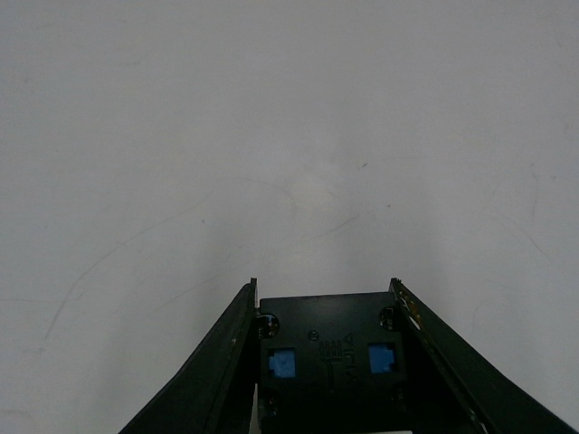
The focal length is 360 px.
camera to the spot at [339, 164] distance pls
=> 19.3 centimeters
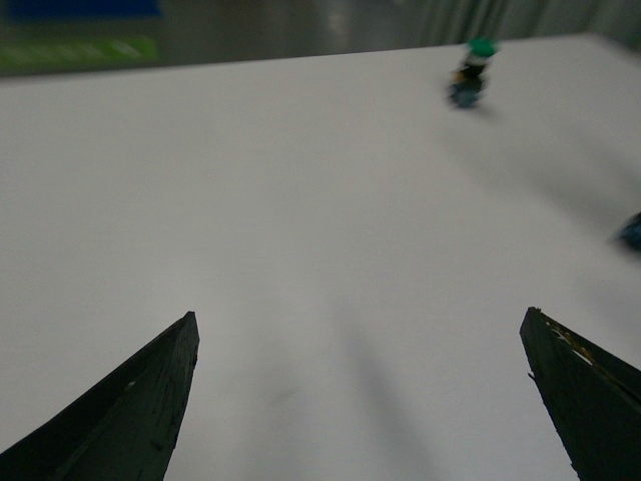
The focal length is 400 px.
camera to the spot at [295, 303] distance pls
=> 30.4 centimeters
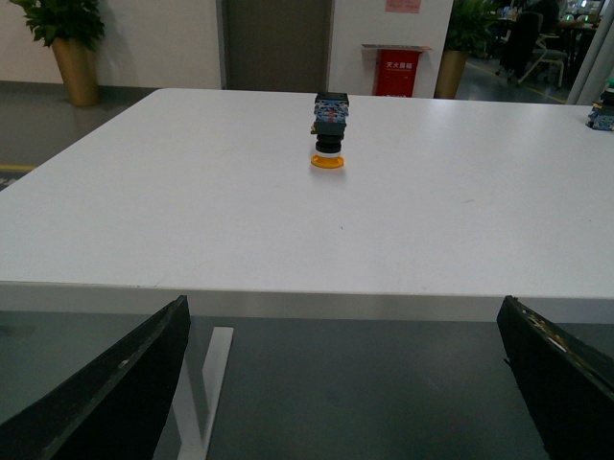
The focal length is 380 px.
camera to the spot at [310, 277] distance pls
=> 27.3 centimeters
